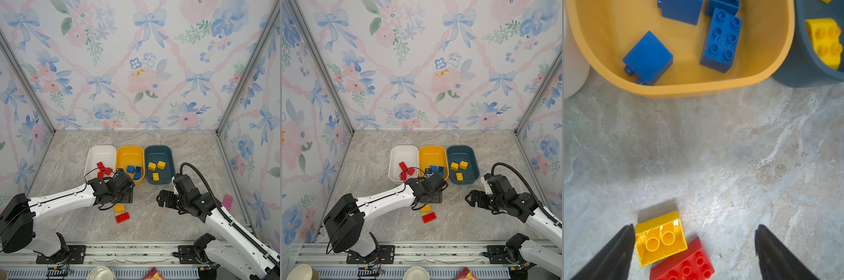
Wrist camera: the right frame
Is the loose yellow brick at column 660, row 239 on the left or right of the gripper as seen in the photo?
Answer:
left
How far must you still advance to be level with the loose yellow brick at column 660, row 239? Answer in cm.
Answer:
4.0
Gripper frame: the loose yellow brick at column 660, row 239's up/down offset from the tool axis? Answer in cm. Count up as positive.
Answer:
-6.3
